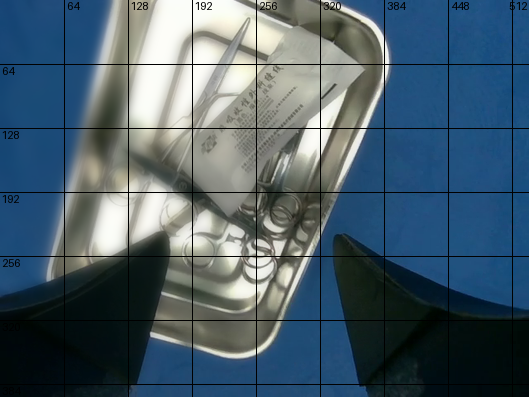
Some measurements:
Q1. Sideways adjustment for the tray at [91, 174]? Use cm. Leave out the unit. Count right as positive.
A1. -11.3

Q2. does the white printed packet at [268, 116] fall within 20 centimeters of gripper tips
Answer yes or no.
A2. yes

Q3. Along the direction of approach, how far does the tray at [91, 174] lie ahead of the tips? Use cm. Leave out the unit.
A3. 7.1

